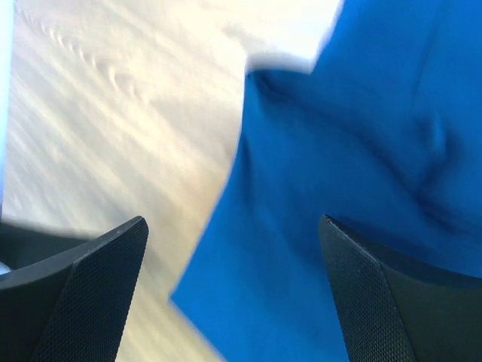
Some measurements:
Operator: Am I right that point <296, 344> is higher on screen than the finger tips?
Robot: No.
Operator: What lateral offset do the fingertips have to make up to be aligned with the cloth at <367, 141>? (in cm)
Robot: Right by 6.8 centimetres.
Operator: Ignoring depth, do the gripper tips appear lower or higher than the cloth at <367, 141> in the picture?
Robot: Lower.
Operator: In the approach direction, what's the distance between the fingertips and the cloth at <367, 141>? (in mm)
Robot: 29 millimetres.
